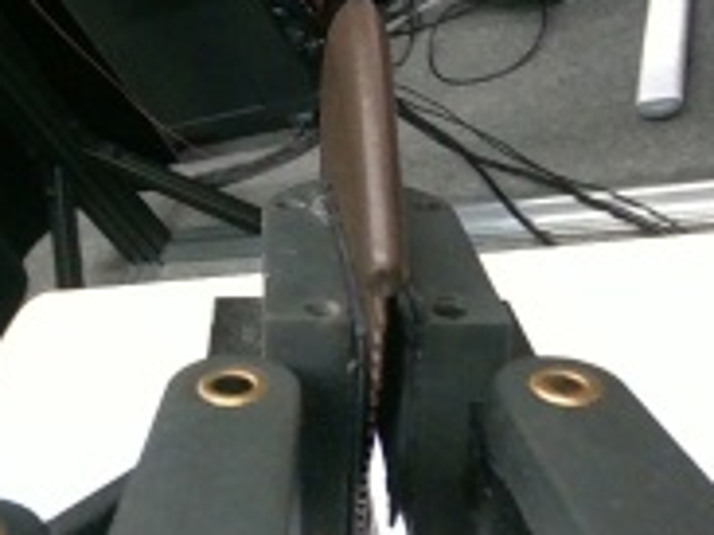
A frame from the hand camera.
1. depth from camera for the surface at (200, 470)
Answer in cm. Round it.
Looks like 6 centimetres.
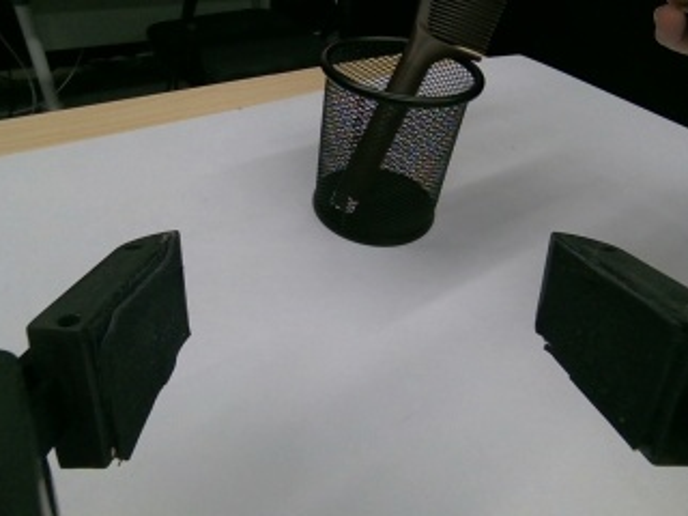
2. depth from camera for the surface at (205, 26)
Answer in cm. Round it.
Looks like 115 centimetres.
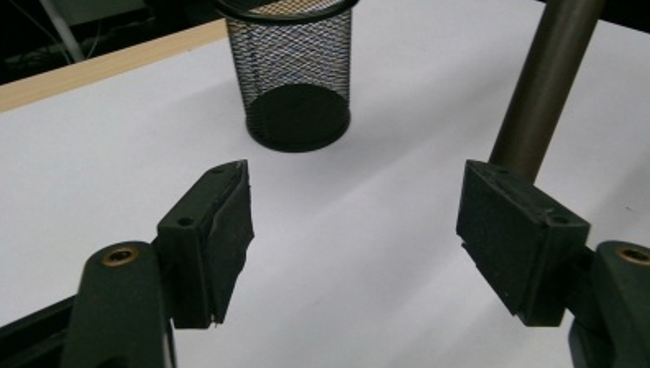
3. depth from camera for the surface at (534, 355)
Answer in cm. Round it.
Looks like 16 centimetres.
